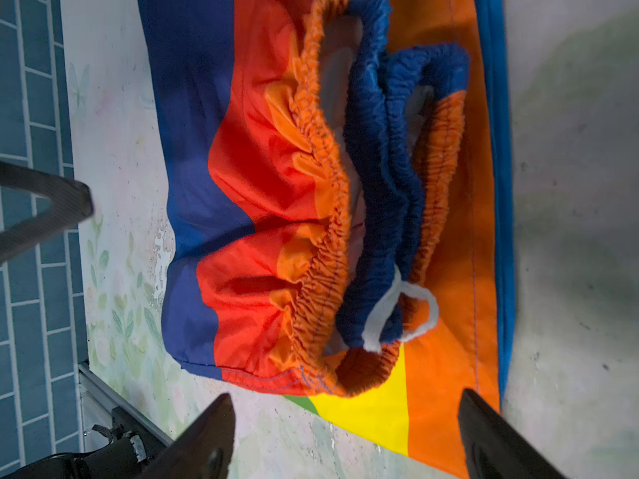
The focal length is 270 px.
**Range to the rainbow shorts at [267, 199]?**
15.7 cm

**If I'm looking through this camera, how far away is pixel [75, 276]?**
60.2 cm

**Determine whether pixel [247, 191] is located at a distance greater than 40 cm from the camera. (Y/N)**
N

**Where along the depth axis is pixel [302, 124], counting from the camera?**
11.6 cm

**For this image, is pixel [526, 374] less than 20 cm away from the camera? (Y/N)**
Y

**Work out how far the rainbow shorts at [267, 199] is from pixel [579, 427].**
18.9 cm

